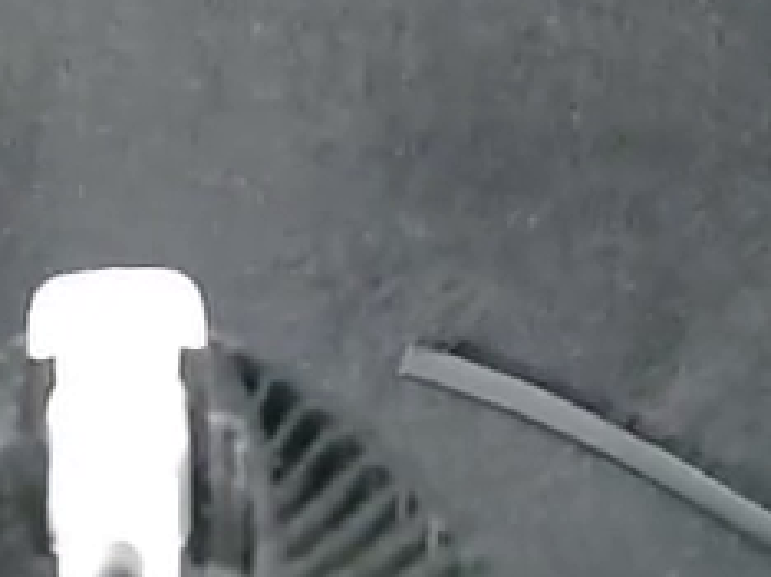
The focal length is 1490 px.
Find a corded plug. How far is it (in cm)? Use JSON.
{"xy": [113, 486], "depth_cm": 11.9}
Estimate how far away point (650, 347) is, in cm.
19.7
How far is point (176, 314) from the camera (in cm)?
13.3
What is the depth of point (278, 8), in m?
0.191
